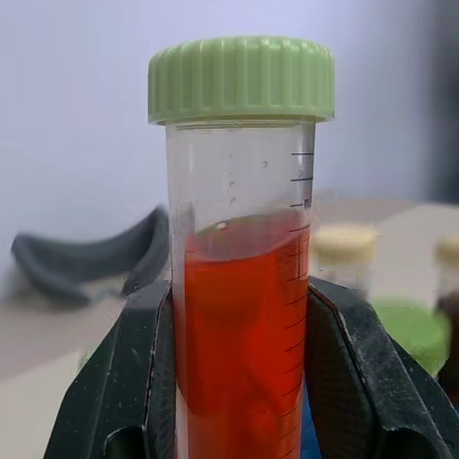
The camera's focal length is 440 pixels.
To grasp the ribbed green plastic cap at [233, 76], what opening width is needed? A rough figure will do. Reply in plain English. Answer: The ribbed green plastic cap at [233, 76]: about 1 cm.
How long is the ribbed green plastic cap at [233, 76]? A rough figure will do. Reply in plain English. Answer: About 3 cm, I think.
